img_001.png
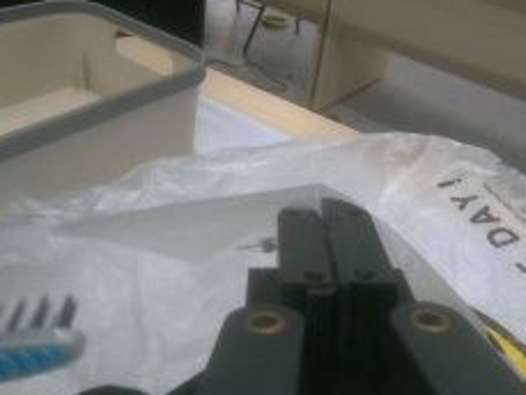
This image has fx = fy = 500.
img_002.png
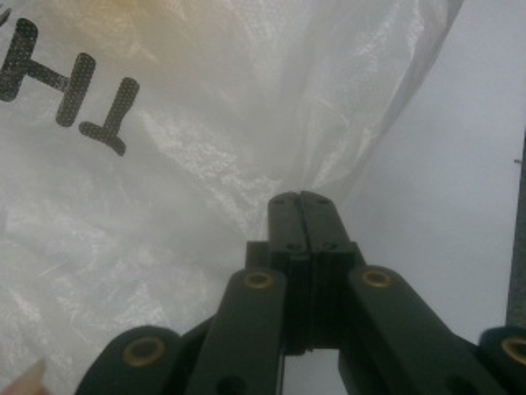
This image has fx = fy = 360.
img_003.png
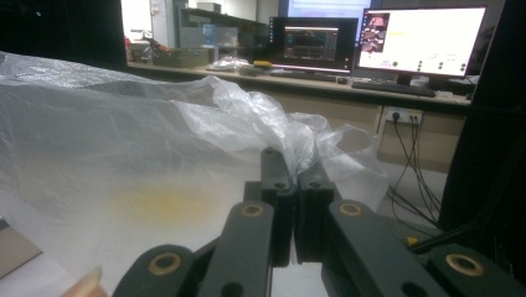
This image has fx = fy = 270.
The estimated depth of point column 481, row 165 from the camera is 1.107 metres.
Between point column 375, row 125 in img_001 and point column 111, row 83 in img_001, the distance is 1.634 metres.
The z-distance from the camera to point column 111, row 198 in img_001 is 0.270 metres.
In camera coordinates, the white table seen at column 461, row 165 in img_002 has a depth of 0.170 metres.
